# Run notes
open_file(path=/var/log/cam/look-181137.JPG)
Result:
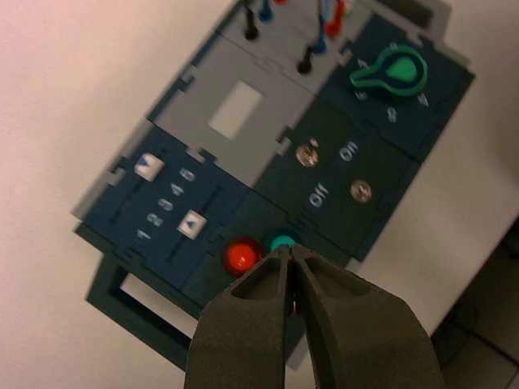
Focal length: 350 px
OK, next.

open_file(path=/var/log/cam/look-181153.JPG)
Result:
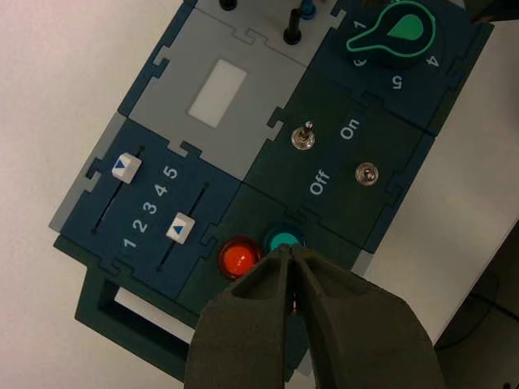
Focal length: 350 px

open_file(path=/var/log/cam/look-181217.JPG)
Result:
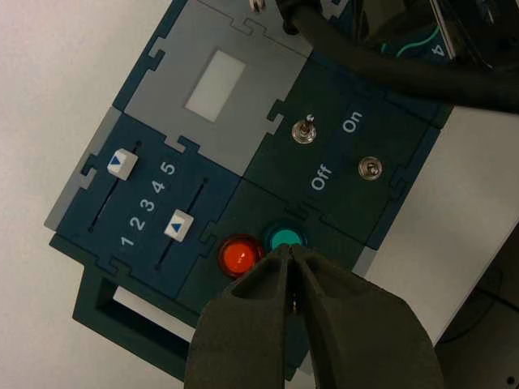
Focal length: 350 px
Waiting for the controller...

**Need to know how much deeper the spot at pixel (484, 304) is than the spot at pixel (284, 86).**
210 mm

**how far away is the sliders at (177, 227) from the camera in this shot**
237 mm

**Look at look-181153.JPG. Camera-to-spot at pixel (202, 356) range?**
70 mm

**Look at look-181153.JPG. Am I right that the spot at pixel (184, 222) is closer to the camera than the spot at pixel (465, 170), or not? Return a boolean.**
true

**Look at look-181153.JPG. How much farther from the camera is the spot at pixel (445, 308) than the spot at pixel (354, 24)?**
66 mm

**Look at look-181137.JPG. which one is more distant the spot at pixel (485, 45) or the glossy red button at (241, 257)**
the spot at pixel (485, 45)

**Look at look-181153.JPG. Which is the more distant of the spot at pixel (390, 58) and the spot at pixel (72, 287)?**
the spot at pixel (72, 287)

